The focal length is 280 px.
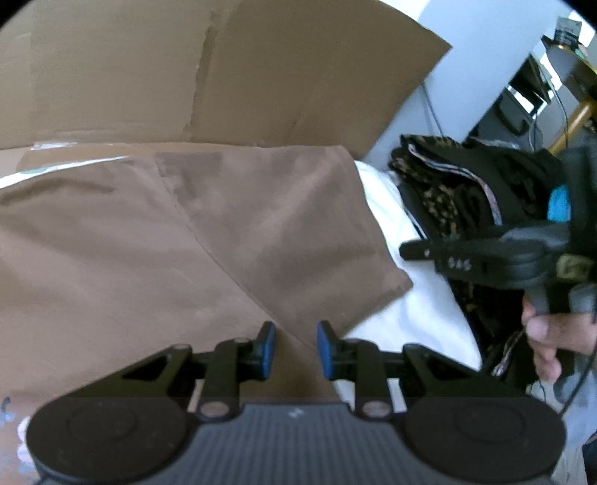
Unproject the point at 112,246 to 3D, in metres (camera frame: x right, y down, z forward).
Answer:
(-0.117, -0.005, 0.140)

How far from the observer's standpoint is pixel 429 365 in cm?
8.1

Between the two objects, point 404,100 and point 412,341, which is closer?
point 412,341

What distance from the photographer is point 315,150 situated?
26.2 centimetres

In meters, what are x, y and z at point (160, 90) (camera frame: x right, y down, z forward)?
(-0.134, -0.155, 0.199)

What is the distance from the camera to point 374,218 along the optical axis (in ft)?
0.812

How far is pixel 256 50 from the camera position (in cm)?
18.5

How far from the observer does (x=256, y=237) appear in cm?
18.9

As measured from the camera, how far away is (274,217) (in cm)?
20.3

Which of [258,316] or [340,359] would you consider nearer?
[340,359]

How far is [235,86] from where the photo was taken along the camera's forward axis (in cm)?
21.5

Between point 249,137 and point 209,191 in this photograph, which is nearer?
point 209,191

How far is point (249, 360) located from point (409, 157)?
0.886 feet

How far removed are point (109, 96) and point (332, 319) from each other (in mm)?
284

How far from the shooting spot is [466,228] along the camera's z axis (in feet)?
0.712

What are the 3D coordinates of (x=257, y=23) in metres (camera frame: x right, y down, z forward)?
(-0.037, -0.187, 0.161)

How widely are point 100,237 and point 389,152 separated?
0.317 metres

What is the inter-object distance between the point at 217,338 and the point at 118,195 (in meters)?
0.120

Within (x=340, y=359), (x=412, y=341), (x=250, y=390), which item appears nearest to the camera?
(x=340, y=359)

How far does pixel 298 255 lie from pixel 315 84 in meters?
0.166

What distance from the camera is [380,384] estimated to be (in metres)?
0.069

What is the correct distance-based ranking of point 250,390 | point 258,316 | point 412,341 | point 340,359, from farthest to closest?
point 412,341 > point 258,316 > point 250,390 > point 340,359

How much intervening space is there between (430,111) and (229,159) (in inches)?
9.80
